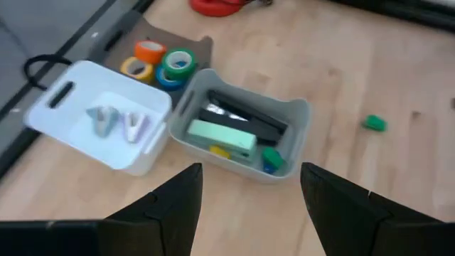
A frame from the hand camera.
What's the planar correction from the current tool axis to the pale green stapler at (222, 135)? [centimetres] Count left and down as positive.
+2.3, +8.0

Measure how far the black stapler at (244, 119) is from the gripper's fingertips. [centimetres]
30.3

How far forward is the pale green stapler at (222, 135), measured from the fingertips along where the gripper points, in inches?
9.9

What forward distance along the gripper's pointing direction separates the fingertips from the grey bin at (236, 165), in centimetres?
19.5

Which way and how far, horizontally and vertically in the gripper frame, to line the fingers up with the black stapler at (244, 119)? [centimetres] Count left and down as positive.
-1.6, +6.6

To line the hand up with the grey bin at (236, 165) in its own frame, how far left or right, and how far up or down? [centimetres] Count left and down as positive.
+0.1, +10.4

